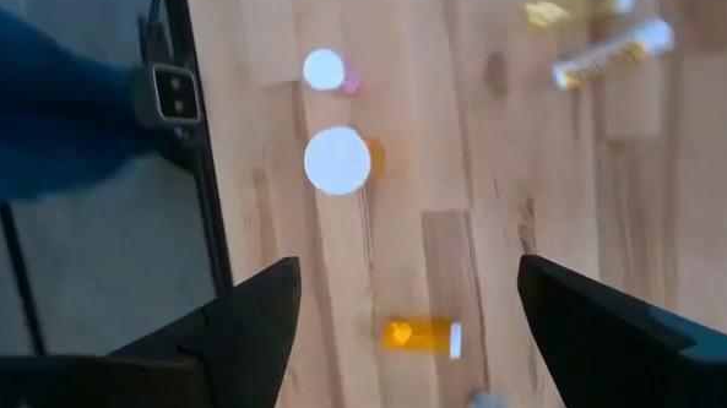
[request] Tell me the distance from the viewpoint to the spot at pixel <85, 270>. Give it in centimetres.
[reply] 130.5 centimetres
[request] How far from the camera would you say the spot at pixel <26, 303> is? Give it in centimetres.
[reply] 140.2 centimetres
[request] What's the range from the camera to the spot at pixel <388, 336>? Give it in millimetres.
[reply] 343 millimetres
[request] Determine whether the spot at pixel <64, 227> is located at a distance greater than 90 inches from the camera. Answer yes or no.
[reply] No
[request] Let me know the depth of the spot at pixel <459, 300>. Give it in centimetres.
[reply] 32.8 centimetres
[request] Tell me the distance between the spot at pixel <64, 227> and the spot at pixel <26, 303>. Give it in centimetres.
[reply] 35.5 centimetres
